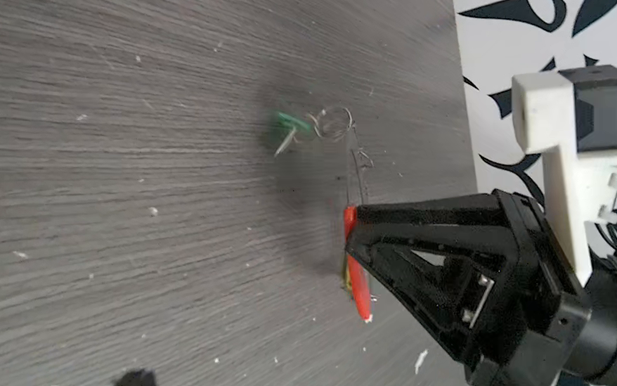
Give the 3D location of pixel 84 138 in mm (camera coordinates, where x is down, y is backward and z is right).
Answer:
(-23, -207, -97)

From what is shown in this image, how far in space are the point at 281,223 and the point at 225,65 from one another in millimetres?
103

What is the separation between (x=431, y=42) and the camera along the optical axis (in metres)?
0.617

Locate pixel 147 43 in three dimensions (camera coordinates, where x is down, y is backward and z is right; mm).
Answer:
(-73, -236, -82)

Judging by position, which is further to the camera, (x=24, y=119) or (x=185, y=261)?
(x=185, y=261)

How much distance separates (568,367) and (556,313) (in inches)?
2.27

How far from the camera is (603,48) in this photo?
2.189 feet

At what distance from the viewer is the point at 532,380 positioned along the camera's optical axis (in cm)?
21.6

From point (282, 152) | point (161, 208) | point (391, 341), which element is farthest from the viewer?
point (391, 341)

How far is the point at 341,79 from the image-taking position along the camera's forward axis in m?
0.401

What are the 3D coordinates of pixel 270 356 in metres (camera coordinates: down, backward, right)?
(0.089, -0.298, -0.022)

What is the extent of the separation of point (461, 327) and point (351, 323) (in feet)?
0.475

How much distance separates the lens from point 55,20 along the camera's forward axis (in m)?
0.197

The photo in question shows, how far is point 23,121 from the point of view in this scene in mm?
187

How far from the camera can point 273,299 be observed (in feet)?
1.000

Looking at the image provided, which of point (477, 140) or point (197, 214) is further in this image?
point (477, 140)

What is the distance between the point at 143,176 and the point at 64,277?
5.5 centimetres

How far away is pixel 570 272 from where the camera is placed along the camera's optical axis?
21.7 centimetres

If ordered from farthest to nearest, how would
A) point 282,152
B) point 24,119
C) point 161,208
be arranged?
point 282,152
point 161,208
point 24,119

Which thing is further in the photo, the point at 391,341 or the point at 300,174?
the point at 391,341

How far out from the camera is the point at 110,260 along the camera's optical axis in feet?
0.705

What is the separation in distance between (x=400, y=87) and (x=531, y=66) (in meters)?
0.344

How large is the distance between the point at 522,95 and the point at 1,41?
0.217 m
